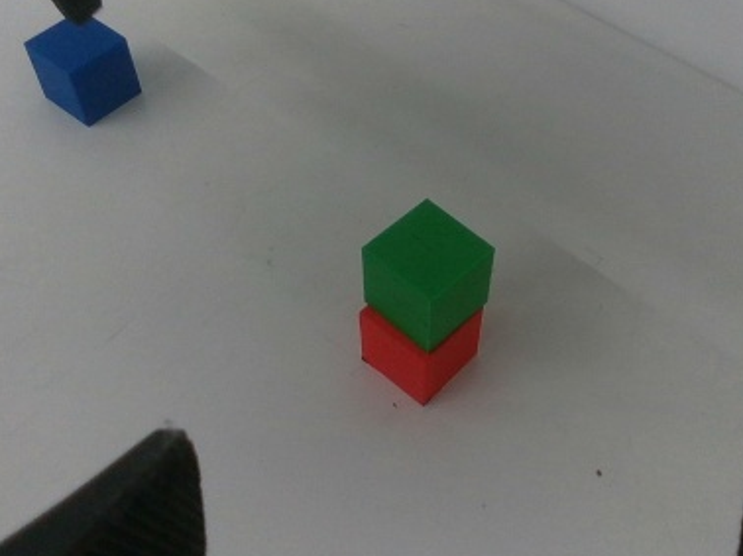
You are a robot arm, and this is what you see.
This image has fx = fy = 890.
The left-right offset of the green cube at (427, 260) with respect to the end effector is 0.5cm left.
